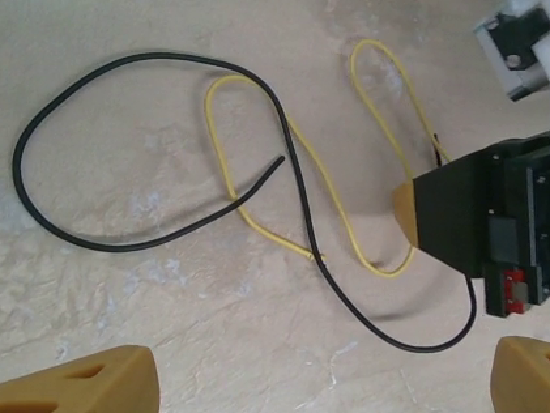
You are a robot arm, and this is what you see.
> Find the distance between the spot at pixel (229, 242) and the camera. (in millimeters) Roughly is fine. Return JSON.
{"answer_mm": 261}
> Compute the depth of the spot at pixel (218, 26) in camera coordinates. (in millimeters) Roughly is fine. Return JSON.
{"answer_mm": 273}
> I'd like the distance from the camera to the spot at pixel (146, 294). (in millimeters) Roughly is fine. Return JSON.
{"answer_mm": 241}
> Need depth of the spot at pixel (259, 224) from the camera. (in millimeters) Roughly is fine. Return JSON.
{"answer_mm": 268}
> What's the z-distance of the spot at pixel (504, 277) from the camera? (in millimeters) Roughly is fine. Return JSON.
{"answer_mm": 203}
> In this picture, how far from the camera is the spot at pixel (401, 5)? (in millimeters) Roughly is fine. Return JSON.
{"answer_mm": 331}
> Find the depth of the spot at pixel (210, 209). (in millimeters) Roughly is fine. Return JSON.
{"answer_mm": 259}
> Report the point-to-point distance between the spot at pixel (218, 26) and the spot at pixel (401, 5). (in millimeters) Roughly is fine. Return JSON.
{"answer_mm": 135}
